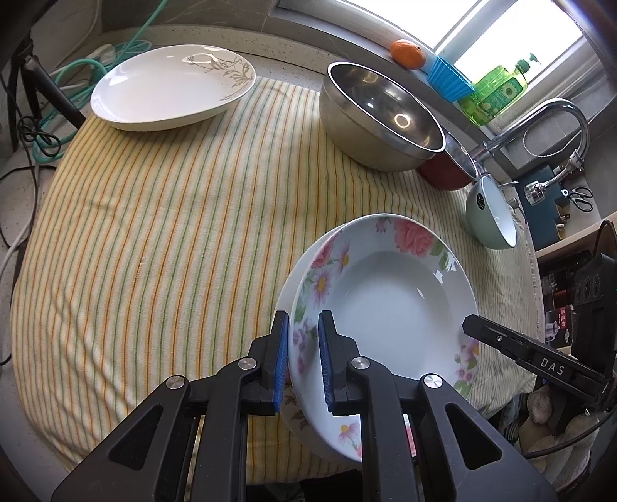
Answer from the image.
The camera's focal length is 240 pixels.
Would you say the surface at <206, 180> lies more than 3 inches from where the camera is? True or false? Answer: True
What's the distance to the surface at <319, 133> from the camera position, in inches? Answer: 9.1 inches
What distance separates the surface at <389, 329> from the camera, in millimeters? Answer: 163 millimeters
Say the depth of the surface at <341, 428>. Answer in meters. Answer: 0.111 meters
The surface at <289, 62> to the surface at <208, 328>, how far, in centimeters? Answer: 43.9 centimeters
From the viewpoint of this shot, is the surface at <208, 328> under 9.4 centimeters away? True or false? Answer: False
